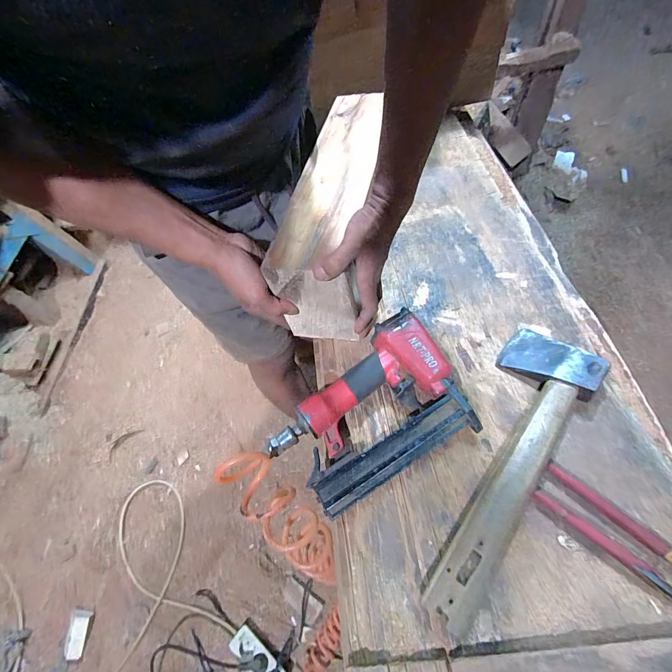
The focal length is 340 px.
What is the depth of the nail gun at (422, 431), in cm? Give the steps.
Endpoints: (270, 457), (437, 344)
Actual size ≈ 25.0 cm
Apparent size = sqrt((437 - 270)^2 + (457 - 344)^2) = 202 px
Distance = focal length * actual size / apparent size = 340 * 25.0 / 202 = 42.1 cm
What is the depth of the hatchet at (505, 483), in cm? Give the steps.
Endpoints: (566, 343), (424, 608)
Actual size ≈ 34.1 cm
Apparent size = sqrt((566 - 424)^2 + (608 - 343)^2) = 301 px
Distance = focal length * actual size / apparent size = 340 * 34.1 / 301 = 38.5 cm
